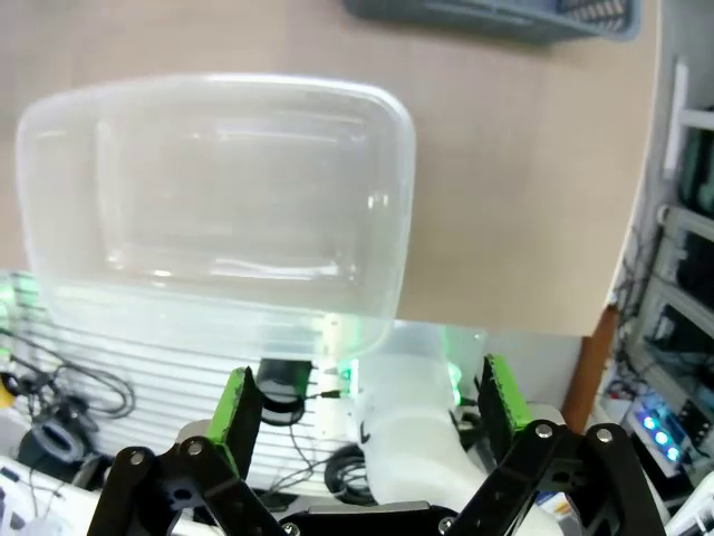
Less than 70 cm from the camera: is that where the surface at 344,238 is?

Yes.

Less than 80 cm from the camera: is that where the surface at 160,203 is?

Yes.

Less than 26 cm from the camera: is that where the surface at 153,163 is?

No.

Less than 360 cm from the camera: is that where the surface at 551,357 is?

Yes.

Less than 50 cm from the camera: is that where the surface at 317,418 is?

No.

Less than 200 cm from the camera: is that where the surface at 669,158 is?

Yes.

